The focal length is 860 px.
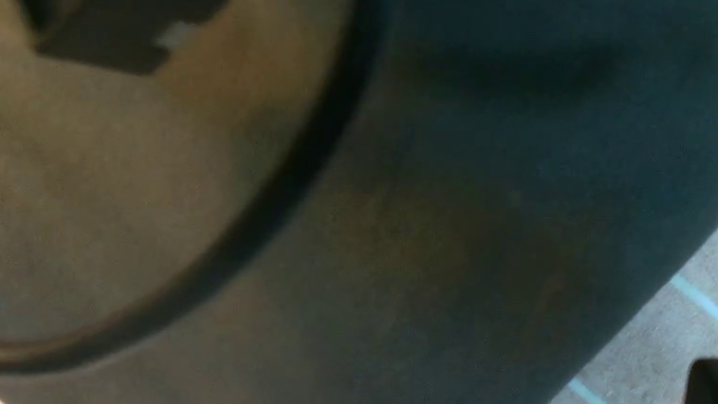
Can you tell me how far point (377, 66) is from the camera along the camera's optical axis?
21.3 centimetres

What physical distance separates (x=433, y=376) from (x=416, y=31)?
0.087 meters

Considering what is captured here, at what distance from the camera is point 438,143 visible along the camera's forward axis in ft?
0.688

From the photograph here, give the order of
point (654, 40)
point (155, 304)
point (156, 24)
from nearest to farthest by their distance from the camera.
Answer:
point (156, 24), point (654, 40), point (155, 304)

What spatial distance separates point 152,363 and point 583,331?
0.117 meters

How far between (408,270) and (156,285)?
2.78 inches

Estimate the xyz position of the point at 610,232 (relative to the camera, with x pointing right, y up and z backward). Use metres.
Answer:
(0.060, -0.007, -0.201)

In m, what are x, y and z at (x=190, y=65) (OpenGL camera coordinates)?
(-0.044, 0.035, -0.228)

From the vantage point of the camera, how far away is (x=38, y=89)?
0.242 meters

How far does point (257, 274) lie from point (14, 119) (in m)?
0.080

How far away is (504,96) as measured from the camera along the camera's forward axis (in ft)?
0.669

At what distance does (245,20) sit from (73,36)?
0.089m

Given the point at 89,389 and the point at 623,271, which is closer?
the point at 623,271

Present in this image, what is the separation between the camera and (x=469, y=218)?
0.210 m

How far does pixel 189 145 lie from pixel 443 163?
0.227 feet

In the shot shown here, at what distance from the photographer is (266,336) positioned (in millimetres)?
230

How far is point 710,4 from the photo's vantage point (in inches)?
7.47

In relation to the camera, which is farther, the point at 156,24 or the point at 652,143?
the point at 652,143

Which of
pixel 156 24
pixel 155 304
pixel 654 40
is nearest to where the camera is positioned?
pixel 156 24

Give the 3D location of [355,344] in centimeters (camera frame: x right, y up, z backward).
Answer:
(-0.1, -3.7, -22.2)

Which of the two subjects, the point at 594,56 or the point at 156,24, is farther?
the point at 594,56

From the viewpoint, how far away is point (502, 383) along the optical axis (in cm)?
21.5

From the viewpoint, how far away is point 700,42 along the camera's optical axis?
19.1cm
